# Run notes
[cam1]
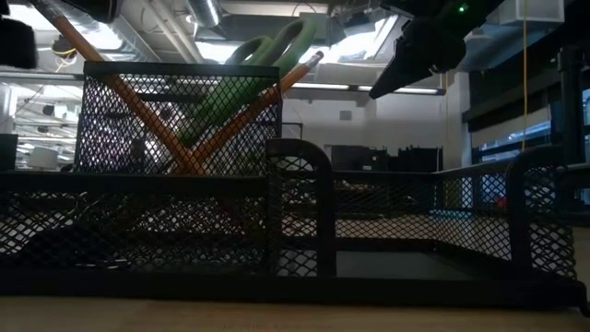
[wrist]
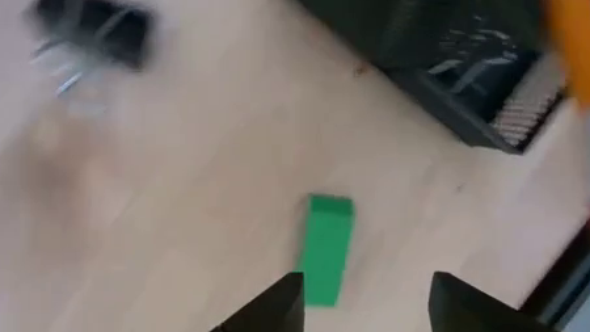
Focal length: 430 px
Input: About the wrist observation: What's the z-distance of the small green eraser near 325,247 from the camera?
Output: about 7.2 inches
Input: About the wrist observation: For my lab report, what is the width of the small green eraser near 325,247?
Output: about 0.8 inches
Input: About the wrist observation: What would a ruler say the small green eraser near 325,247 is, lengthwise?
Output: about 1.9 inches
